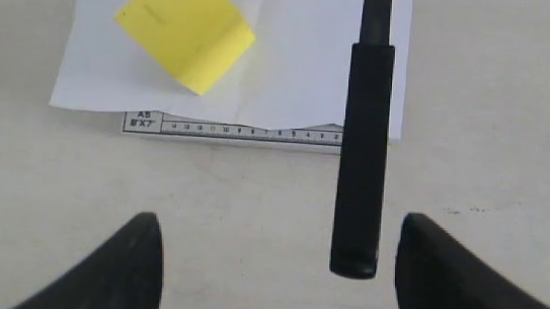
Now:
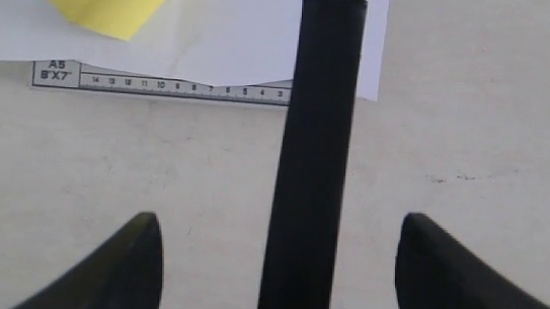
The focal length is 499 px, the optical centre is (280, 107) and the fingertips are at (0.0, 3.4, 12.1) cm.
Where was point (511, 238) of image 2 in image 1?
[520, 261]
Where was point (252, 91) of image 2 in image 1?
[300, 134]
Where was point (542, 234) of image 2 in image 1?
[547, 257]
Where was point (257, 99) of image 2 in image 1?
[304, 140]
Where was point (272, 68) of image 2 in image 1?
[317, 112]
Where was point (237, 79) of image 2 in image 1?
[288, 124]
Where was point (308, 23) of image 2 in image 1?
[356, 61]
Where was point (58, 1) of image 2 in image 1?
[163, 60]
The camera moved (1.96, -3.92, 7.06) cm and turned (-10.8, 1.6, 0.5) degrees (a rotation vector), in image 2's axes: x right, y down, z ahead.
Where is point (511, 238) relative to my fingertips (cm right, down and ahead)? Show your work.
Match in image 1: (520, 261)
Lens distortion: small
With the camera's turn undone = (520, 261) rotated by (10.8, -1.6, -0.5) degrees = (495, 159)
Shift in y = 159 - 238 = -79 px
Pixels from centre = 159 - 107 = 52 px
Depth = (focal length × move down - pixels from centre × move ahead) / shift = (499 × (-3.92) - 52 × 7.06) / (-79) = (-1956.08 - 367.12) / (-79) = -2323.2 / (-79) = 29.4 cm
Right of the camera ≈ 13.5 cm
Down from the camera ≈ 7.6 cm
From the fingertips = (right, down, depth) - fingertips = (13.5, 7.6, 29.4) - (0.0, 3.4, 12.1) = (13.5, 4.2, 17.3) cm
Between the fingers? no
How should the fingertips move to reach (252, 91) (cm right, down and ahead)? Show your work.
Match in image 1: (300, 134)
Lens distortion: small
With the camera's turn undone = (300, 134) rotated by (10.8, -1.6, -0.5) degrees = (286, 39)
Shift in y = 39 - 91 = -52 px
Pixels from centre = 39 - 107 = -68 px
Depth = (focal length × move down - pixels from centre × move ahead) / shift = (499 × (-3.92) - (-68) × 7.06) / (-52) = (-1956.08 - (-480.08)) / (-52) = -1476 / (-52) = 28.4 cm
Right of the camera = (x - centre x) × depth / focal length = (252 - 280) × 28.4 / 499 = -1.6 cm
Down from the camera = (y - centre y) × depth / focal length = (91 - 107) × 28.4 / 499 = -0.9 cm
From the fingertips = (right, down, depth) - fingertips = (-1.6, -0.9, 28.4) - (0.0, 3.4, 12.1) = (-1.6, -4.3, 16.3) cm
Between the fingers? no
